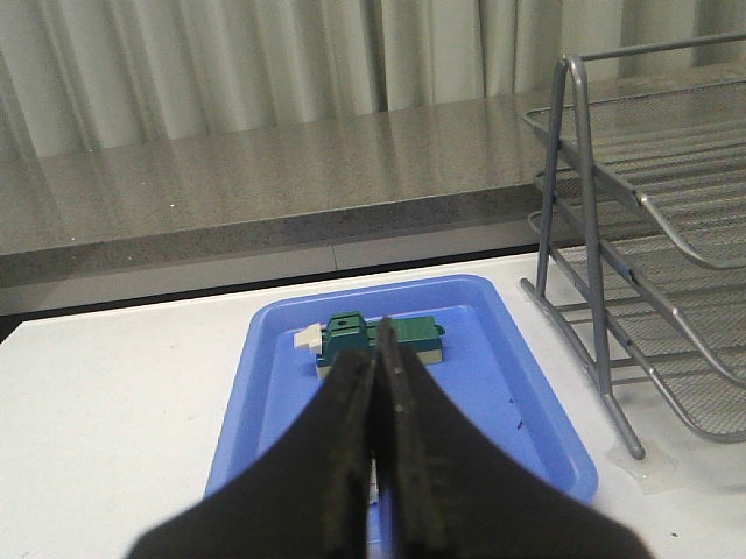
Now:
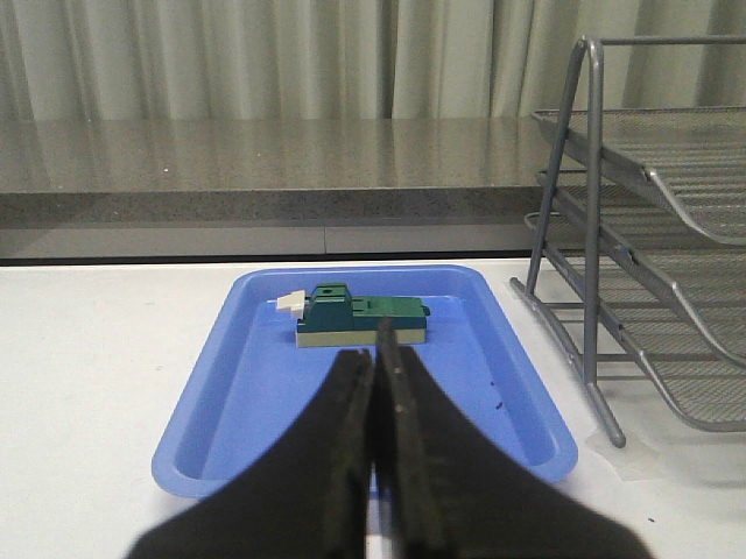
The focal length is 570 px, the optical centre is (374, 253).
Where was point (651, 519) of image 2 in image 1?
[674, 534]
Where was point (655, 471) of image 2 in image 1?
[675, 480]
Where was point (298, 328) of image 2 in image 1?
[318, 363]
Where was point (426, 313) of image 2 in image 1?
[440, 333]
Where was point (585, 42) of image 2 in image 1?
[566, 61]
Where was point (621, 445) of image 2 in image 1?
[641, 457]
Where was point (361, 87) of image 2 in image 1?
[353, 85]
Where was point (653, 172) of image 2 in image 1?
[644, 198]
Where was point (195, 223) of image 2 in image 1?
[206, 257]
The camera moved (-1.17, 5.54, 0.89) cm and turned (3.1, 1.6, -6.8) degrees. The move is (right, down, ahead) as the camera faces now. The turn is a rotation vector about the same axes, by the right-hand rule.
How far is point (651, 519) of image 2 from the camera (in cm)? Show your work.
In image 1: (674, 534)
Lens distortion: small
Without the rotation = (674, 534) rotated by (-3.1, -1.6, 6.8) degrees = (625, 603)
Parallax in y = 603 - 519 = 84 px
Pixels from centre = 603 - 253 = 350 px
Depth = (focal length * move down - pixels from centre * move ahead) / parallax = (570 * 5.54 - 350 * 0.89) / 84 = (3157.8 - 311.5) / 84 = 2846.3 / 84 = 33.9 cm
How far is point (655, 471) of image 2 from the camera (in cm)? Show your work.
In image 1: (675, 480)
Lens distortion: small
Without the rotation = (675, 480) rotated by (-3.1, -1.6, 6.8) degrees = (631, 547)
Parallax in y = 547 - 471 = 76 px
Pixels from centre = 547 - 253 = 294 px
Depth = (focal length * move down - pixels from centre * move ahead) / parallax = (570 * 5.54 - 294 * 0.89) / 76 = (3157.8 - 261.66) / 76 = 2896.14 / 76 = 38.1 cm
